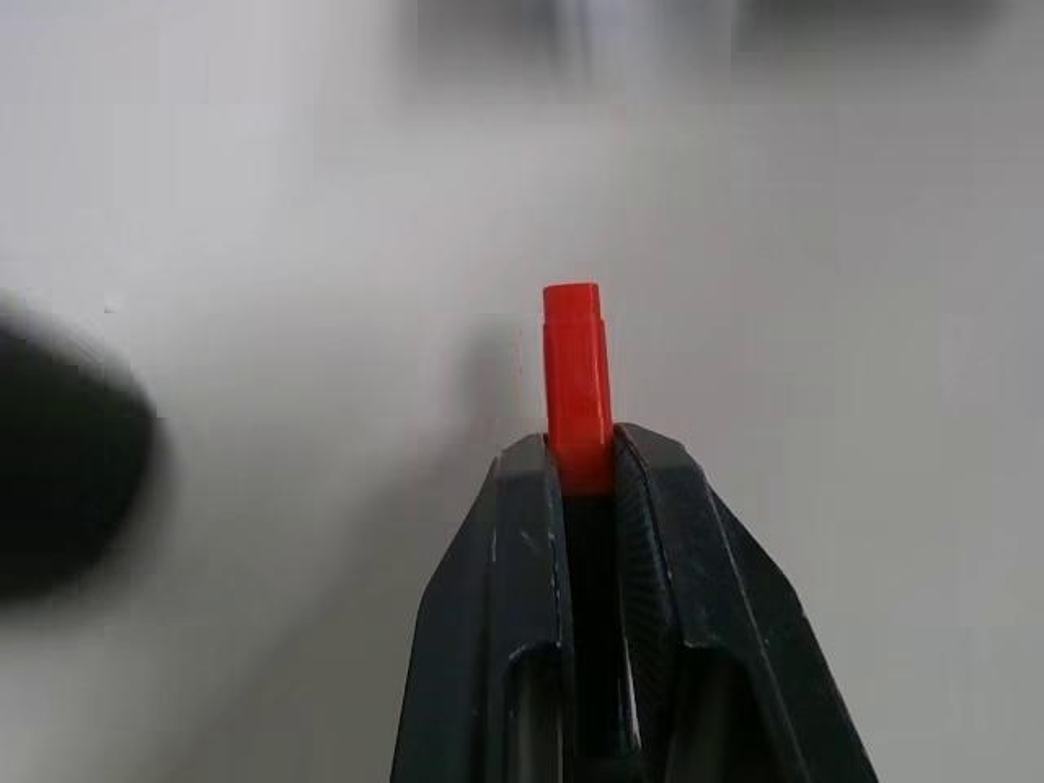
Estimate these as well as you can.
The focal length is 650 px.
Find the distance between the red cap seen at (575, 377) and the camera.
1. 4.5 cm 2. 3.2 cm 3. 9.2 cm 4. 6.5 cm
3.

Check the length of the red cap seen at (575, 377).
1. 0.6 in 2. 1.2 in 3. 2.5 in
2.

